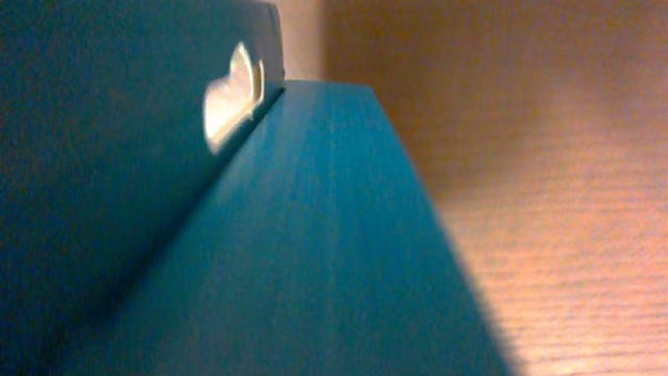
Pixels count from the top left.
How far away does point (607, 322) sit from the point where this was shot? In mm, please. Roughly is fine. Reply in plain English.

By my estimate, point (607, 322) is 115mm from the camera.

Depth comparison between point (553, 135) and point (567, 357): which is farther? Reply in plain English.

Seen from the camera, of point (553, 135) and point (567, 357) the further one is point (567, 357).

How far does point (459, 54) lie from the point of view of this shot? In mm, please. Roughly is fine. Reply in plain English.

In camera coordinates, point (459, 54) has a depth of 86mm.

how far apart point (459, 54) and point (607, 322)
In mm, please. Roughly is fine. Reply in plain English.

distance from point (459, 54) to point (607, 322) is roughly 106mm

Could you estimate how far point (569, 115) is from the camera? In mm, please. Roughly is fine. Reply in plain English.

The range from the camera to point (569, 115) is 90mm.

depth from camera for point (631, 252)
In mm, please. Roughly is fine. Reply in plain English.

Point (631, 252) lies at roughly 104mm from the camera.

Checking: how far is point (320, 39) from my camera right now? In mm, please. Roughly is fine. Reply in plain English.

Point (320, 39) has a depth from the camera of 86mm.

